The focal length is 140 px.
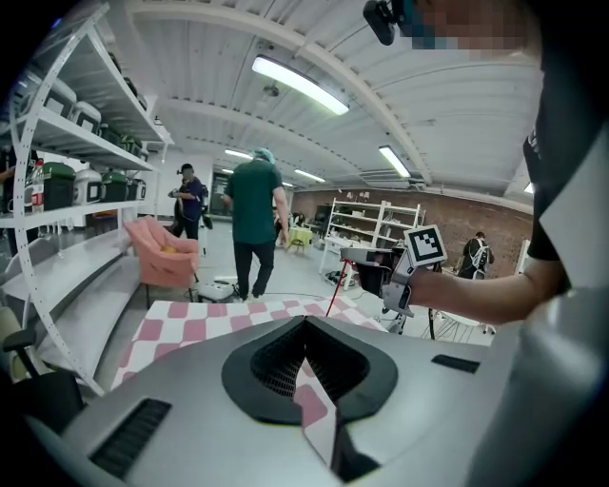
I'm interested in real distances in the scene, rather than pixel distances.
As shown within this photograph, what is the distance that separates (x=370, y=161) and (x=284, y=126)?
2.281 m

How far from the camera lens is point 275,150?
12.642 ft

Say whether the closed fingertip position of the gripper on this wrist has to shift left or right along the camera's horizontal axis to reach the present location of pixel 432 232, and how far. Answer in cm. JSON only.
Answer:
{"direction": "right", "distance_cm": 20.9}

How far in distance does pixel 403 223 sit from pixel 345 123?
288.4cm

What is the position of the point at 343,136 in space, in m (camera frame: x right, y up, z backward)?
(0.805, 2.230, -2.493)

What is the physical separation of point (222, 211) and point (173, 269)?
16.858ft

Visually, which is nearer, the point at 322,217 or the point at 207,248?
the point at 207,248

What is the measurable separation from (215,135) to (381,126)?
13.286 ft

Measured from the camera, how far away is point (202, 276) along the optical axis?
185.3 centimetres

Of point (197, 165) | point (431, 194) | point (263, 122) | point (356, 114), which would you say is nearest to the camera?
point (356, 114)

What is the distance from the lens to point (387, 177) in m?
3.474

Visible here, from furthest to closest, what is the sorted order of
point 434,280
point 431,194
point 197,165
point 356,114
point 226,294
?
point 197,165
point 431,194
point 356,114
point 226,294
point 434,280

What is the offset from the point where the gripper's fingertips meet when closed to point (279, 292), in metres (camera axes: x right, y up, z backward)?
(-0.361, -0.637, -1.878)

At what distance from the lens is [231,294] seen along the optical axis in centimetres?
155.0

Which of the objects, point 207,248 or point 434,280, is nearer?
point 434,280

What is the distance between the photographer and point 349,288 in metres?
2.533

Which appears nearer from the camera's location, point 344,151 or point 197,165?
point 344,151

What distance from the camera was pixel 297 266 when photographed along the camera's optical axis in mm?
3096

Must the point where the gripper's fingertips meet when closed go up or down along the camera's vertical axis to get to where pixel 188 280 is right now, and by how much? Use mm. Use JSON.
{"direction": "down", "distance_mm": 299}

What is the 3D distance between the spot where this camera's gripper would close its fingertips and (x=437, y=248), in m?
0.226

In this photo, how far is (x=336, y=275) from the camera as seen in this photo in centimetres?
276.1

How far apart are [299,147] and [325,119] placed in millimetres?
1490

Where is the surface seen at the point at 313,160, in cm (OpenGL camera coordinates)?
(29.8, 261.5, -406.4)

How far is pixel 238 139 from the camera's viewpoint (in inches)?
128.62

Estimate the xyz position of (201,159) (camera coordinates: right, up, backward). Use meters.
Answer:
(-3.689, 3.077, -4.070)

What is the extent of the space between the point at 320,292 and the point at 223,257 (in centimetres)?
202.6

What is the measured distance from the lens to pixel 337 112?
1.404m
